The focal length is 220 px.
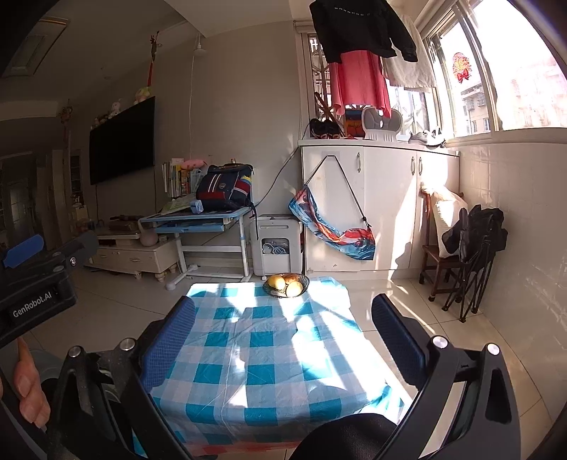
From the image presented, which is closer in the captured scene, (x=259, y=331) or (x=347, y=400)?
(x=347, y=400)

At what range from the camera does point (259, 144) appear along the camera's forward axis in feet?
5.091

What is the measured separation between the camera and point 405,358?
0.074 meters

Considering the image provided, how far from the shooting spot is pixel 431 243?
1289mm

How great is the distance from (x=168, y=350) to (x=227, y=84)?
190.8 cm

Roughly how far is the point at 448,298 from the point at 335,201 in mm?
971

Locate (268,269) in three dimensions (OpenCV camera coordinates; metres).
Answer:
(-0.111, 0.234, 1.571)

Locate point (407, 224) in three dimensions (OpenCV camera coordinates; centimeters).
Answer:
(86.4, -9.2, 134.4)

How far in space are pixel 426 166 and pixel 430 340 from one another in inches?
60.98

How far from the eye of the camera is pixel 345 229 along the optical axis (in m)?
1.401

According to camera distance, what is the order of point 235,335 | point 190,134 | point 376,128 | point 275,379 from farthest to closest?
1. point 190,134
2. point 376,128
3. point 235,335
4. point 275,379

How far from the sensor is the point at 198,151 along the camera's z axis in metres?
1.615

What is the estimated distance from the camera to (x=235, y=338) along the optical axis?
459 millimetres

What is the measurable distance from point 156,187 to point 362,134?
1.875 meters

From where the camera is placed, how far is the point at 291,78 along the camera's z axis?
4.478 ft

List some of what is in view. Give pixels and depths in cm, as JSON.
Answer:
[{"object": "blue-and-white checked cloth", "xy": [254, 357], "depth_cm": 40.1}]

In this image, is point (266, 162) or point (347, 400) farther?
point (266, 162)

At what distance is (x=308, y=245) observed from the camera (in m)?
1.478
